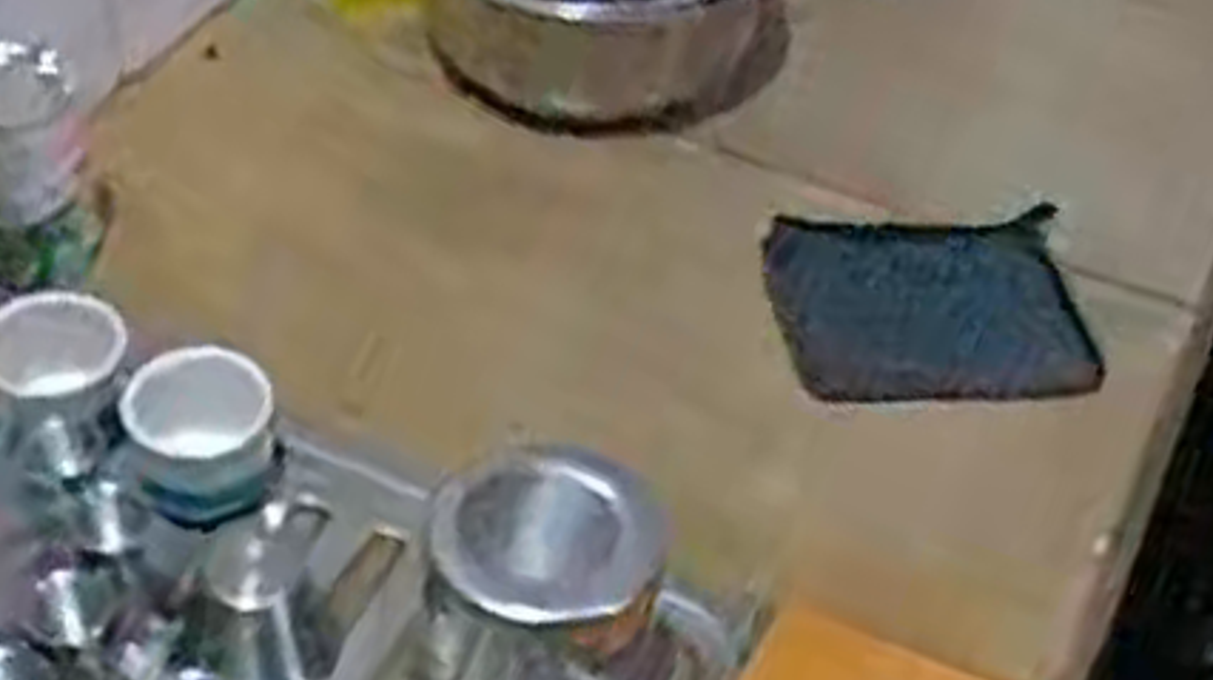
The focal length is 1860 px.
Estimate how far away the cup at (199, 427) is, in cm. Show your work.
Opposite edges: (205, 344), (205, 532)
Physical size ≈ 8.4 cm
Apparent size = 532 − 344 = 188 px
Depth = focal length × physical size ÷ apparent size = 1860 × 8.4 ÷ 188 = 83.1 cm
